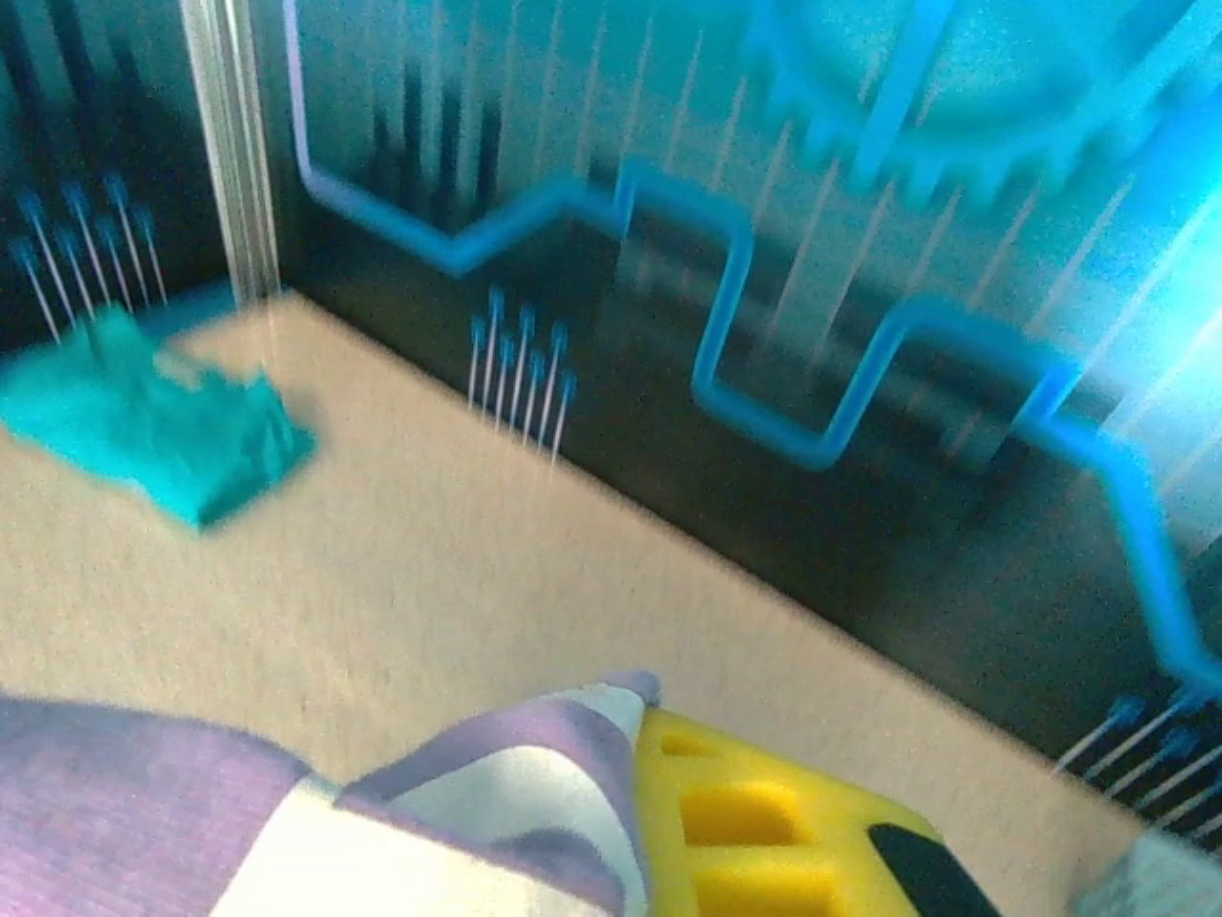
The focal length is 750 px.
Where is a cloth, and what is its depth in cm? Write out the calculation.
Position in the image: (134, 411)
Edge pixels: (30, 352), (280, 478)
Size in the image = sqrt((280 - 30)^2 + (478 - 352)^2) = 280 px
Physical size: about 23.5 cm
Distance from the camera = focal length * physical size / size in the image = 750 * 23.5 / 280 = 62.9 cm
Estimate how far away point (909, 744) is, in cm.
57.0
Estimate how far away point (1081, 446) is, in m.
0.46
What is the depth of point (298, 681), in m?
0.52
